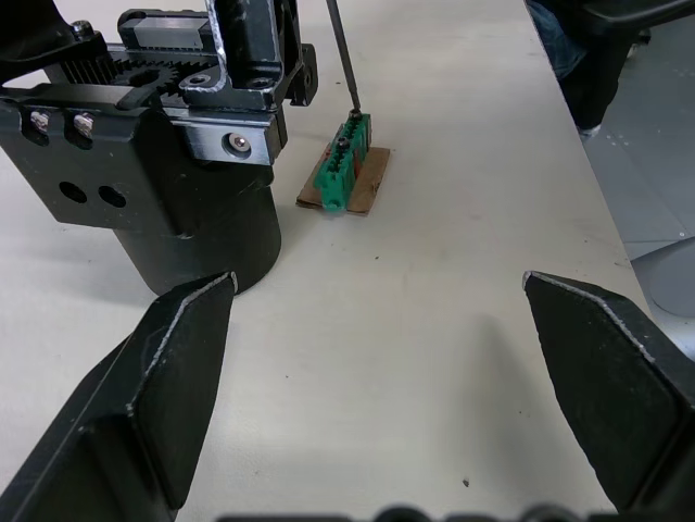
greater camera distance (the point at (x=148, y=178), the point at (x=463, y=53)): The point at (x=463, y=53)
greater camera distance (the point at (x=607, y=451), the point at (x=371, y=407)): The point at (x=371, y=407)
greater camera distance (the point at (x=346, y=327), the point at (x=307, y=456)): The point at (x=346, y=327)
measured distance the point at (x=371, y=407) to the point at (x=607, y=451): 5.4 cm
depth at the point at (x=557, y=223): 14.8 cm
